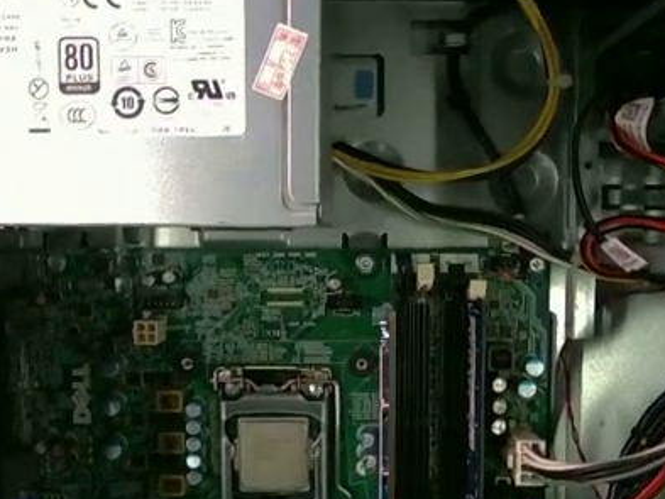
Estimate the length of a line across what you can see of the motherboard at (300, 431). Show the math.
Physical size ≈ 23.1 cm
Edge pixels: (18, 442), (551, 422)
Size in pixels = sqrt((551 - 18)^2 + (442 - 422)^2) = 533 px
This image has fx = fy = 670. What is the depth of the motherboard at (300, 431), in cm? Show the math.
Depth = focal length * physical size / size in pixels = 670 * 23.1 / 533 = 29.0 cm
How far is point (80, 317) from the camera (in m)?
0.287
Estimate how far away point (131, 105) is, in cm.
14.2
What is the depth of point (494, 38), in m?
0.290
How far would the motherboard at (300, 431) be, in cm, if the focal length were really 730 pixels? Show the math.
Depth = focal length * physical size / size in pixels = 730 * 23.1 / 533 = 31.6 cm
